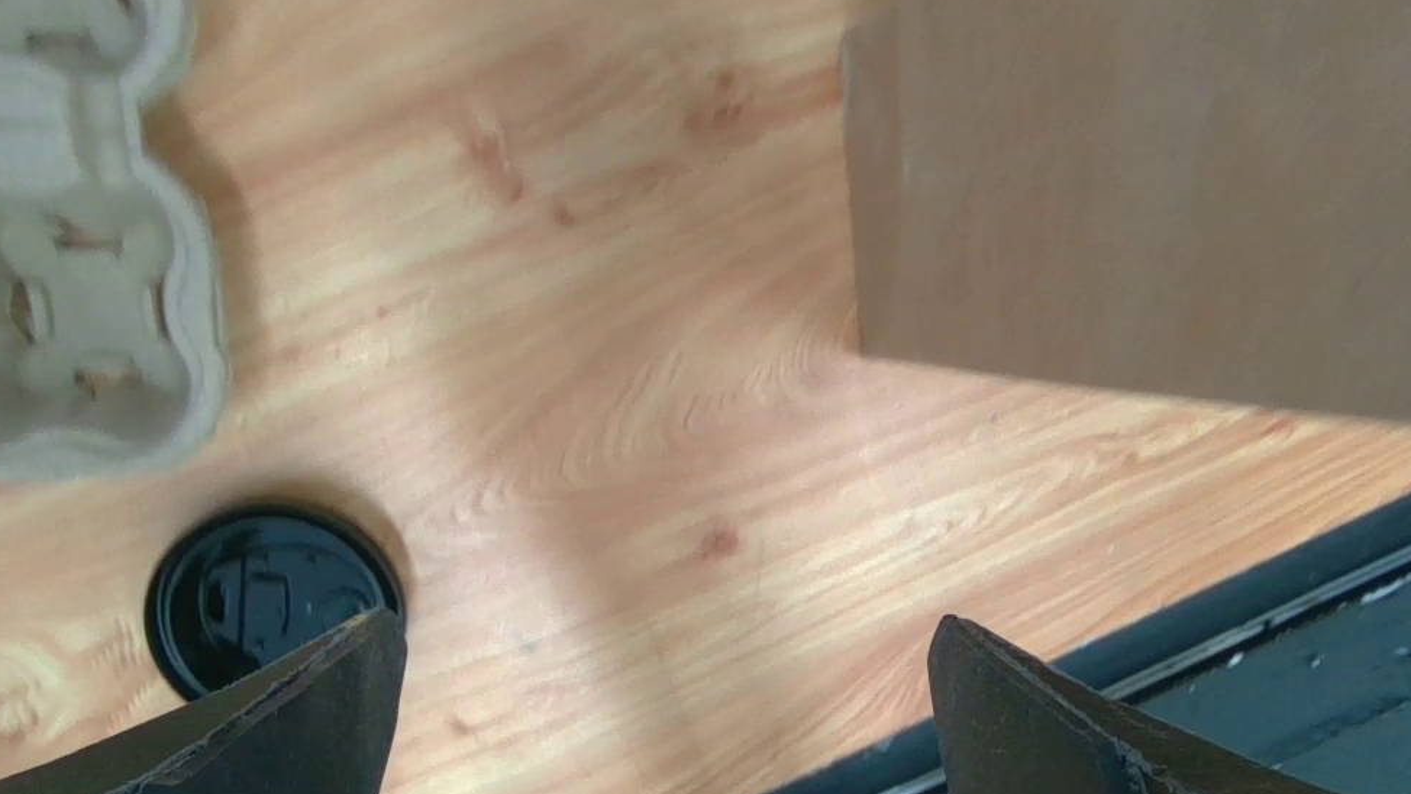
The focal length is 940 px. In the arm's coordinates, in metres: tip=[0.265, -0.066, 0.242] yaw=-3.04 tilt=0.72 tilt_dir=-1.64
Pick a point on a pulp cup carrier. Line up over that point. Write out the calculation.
Pulp cup carrier: at (26, 232)
Spot straight below the gripper: (586, 471)
Gap right in the image: about -0.187 m
Gap up in the image: about 0.084 m
Image right, in the arm's axes = (cos(yaw), sin(yaw)) = (cos(-3.04), sin(-3.04)) = (-0.995, -0.101)
Image up, in the arm's axes = (-sin(yaw), cos(yaw)) = (0.101, -0.995)
Move = gap right * image right + gap up * image up = -0.187 * (-0.995, -0.101) + 0.084 * (0.101, -0.995) = (0.195, -0.065) m
Goal = tip + move = (0.265, -0.066) + (0.195, -0.065) = (0.460, -0.131) m
Distance to move = sqrt(0.195^2 + (-0.065)^2) = 0.206 m
Lined up before moving (within 0.02 m)? 0.206 >= 0.02, so no
